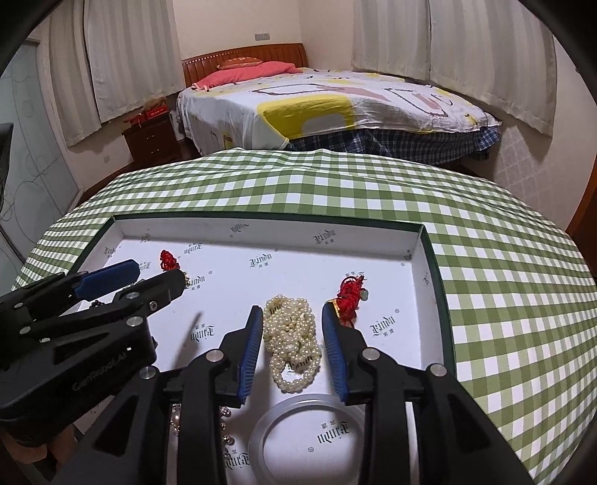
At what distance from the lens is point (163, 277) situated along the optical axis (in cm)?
11.6

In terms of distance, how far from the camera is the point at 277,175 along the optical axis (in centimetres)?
25.5

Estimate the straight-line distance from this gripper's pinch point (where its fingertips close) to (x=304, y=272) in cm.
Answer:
5.0

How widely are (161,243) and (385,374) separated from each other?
0.230m

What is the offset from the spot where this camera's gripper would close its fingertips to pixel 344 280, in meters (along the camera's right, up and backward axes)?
(0.036, 0.019, -0.028)

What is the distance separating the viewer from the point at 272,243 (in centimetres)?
19.1

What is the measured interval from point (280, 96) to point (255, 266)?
44.3 cm

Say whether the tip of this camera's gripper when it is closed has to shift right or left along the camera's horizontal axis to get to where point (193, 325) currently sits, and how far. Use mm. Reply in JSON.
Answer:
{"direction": "left", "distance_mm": 71}

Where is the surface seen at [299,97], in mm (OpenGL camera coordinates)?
(17, 331, -395)

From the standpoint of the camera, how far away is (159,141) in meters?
1.562

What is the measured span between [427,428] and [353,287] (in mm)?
105

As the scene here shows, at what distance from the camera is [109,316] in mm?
70

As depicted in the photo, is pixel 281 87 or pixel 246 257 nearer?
pixel 246 257

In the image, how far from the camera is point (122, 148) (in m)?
1.628

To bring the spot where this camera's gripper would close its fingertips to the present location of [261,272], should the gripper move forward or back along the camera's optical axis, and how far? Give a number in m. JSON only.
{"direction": "forward", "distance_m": 0.047}

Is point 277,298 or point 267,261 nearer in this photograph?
point 277,298

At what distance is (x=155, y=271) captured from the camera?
0.187 metres

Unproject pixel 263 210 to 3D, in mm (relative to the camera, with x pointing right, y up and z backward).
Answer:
(-29, 47, -232)

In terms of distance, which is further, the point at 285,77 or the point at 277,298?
the point at 285,77

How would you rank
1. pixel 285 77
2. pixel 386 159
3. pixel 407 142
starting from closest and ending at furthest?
pixel 386 159 → pixel 407 142 → pixel 285 77

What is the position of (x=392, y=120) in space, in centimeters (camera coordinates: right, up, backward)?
(26.5, 35.2, -47.6)

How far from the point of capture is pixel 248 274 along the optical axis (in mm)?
176

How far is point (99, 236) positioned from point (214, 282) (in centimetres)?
16.6

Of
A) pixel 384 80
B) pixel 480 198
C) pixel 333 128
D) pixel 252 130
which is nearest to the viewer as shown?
pixel 480 198

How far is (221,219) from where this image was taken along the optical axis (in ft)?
0.607

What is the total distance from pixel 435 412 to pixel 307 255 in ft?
0.486

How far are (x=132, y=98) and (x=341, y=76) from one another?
1.814m
